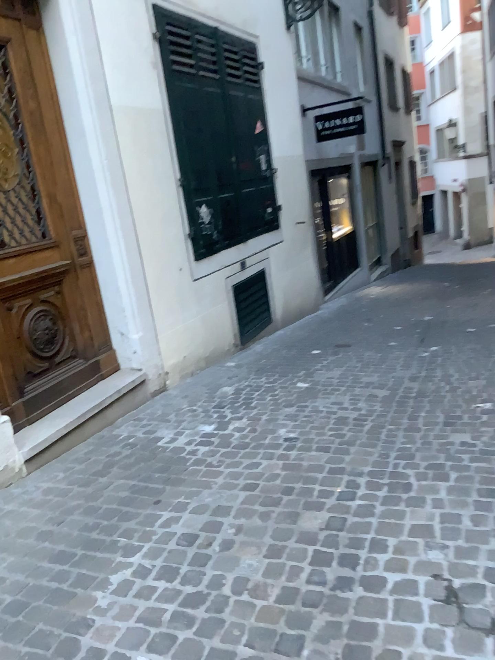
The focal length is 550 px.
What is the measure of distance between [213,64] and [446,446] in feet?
12.6

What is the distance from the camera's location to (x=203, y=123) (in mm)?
4770

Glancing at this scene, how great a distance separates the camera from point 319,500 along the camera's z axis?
2.38m

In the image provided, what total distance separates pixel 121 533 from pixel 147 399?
1705mm

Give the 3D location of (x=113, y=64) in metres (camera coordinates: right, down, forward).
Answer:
(-0.91, -1.77, 3.77)

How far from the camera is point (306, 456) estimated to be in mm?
2828

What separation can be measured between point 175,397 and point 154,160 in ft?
5.80

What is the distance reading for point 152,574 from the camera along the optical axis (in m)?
2.01

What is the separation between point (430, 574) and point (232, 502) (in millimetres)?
921

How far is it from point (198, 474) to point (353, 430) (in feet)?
3.03

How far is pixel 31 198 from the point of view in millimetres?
3363

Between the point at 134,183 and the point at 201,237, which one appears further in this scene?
the point at 201,237

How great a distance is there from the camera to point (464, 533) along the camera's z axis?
2.00 meters

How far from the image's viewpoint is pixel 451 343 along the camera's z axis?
15.8ft

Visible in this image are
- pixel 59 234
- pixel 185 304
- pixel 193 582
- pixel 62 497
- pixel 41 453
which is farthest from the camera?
pixel 185 304

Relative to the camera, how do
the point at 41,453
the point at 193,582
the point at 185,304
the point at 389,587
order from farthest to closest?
the point at 185,304
the point at 41,453
the point at 193,582
the point at 389,587

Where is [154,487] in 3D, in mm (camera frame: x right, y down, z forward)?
(-444, 797, 2662)

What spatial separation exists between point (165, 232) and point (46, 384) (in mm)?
1512

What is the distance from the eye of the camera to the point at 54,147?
352 cm

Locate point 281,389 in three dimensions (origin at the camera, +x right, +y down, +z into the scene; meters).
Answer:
(0.25, 0.48, 3.95)

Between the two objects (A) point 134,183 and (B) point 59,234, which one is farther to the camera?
(A) point 134,183

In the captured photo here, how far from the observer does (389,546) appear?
199 cm

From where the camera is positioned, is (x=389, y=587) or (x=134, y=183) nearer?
(x=389, y=587)
